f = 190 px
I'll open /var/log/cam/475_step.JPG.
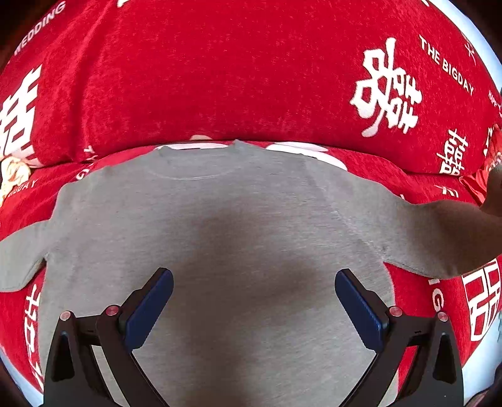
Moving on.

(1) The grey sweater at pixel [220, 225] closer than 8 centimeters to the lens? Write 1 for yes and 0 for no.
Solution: 0
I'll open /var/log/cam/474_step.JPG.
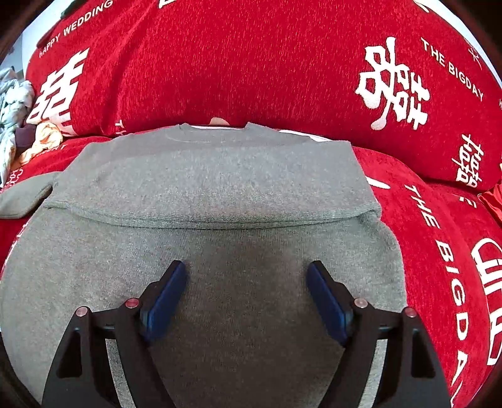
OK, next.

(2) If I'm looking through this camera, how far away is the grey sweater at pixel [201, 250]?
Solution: 12.5 centimeters
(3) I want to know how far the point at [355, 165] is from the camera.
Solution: 20.4 centimeters
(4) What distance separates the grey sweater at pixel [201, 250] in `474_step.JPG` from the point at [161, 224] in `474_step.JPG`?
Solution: 3.9 centimeters
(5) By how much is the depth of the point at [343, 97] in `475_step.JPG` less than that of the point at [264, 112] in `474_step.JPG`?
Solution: 6.5 centimeters
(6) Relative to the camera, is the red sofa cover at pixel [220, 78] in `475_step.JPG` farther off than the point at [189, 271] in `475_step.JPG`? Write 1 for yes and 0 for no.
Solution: 1
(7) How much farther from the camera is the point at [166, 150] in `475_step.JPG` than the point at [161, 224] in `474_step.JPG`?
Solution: 14.8 centimeters
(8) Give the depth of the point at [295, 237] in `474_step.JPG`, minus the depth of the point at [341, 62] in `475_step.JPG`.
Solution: -6.6 centimeters
